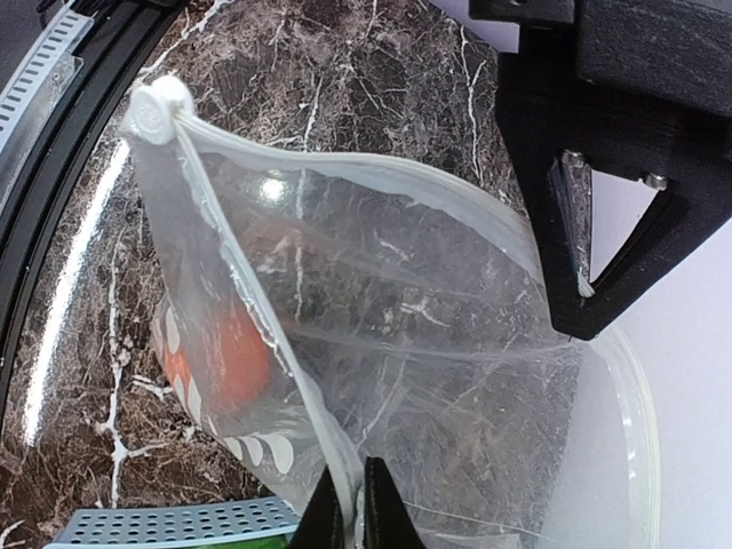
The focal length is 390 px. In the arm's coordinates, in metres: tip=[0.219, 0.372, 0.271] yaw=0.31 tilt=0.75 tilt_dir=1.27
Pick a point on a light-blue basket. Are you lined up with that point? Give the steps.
Light-blue basket: at (253, 519)
Going straight down, the gripper lands at: (218, 374)
Error right in the image ≈ 0.013 m
Error up in the image ≈ -0.117 m
Image right, in the arm's axes = (cos(yaw), sin(yaw)) = (cos(0.31), sin(0.31)) = (0.952, 0.305)
Image up, in the arm's axes = (-sin(yaw), cos(yaw)) = (-0.305, 0.952)
Move = error right × image right + error up × image up = 0.013 × (0.952, 0.305) + (-0.117) × (-0.305, 0.952) = (0.048, -0.107) m
New position = tip + move = (0.219, 0.372) + (0.048, -0.107) = (0.267, 0.265) m
Length of the move = √(0.048² + (-0.107)²) = 0.117 m
Lined up (within 0.02 m)? 0.117 ≥ 0.02, so no
